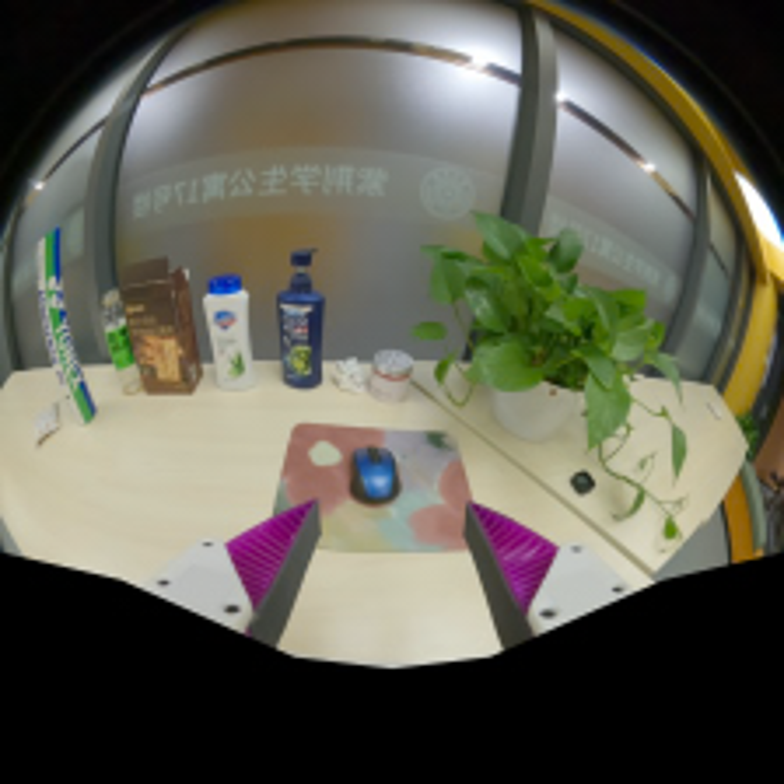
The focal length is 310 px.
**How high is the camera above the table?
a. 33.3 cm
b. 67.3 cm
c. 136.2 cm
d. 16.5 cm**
a.

